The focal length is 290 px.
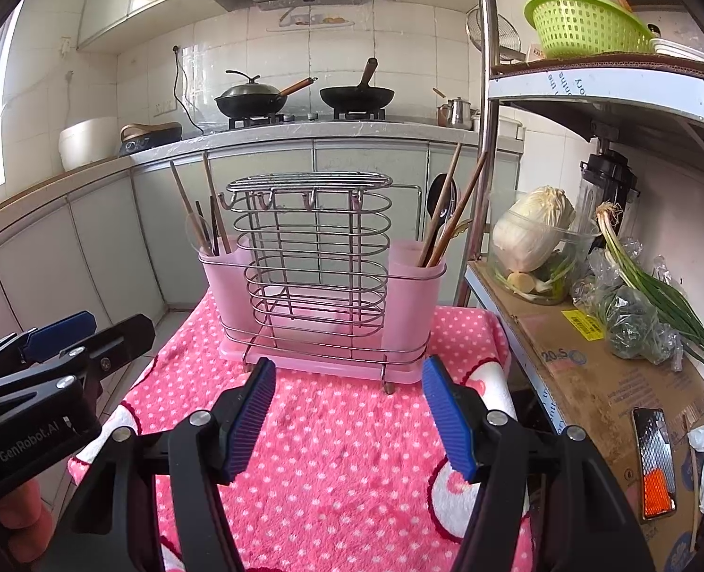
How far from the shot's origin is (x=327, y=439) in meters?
0.284

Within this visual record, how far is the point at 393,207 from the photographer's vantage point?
40.55 inches

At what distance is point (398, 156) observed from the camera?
3.056ft

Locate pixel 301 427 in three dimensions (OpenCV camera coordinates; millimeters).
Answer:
(-56, 159, 296)

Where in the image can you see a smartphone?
(654, 460)

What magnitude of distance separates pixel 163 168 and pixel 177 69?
84.9 centimetres

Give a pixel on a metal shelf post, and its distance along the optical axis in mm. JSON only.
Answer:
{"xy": [487, 130], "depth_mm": 469}

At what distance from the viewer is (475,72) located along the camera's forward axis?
1.105 metres

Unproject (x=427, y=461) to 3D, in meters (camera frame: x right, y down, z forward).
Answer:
(0.079, 0.182, 0.257)

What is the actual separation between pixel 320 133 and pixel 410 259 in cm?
77.7

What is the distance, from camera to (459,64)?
1.158 m

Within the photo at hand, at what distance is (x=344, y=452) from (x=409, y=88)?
62.34 inches

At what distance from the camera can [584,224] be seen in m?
0.461

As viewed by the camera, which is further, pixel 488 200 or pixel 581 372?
pixel 488 200

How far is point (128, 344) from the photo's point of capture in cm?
10.2

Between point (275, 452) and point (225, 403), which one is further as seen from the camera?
point (275, 452)

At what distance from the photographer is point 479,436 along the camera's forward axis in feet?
0.234

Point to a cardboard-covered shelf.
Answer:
[597,352]

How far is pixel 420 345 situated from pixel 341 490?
0.591 feet

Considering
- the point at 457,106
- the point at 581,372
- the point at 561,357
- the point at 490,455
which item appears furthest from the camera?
the point at 457,106
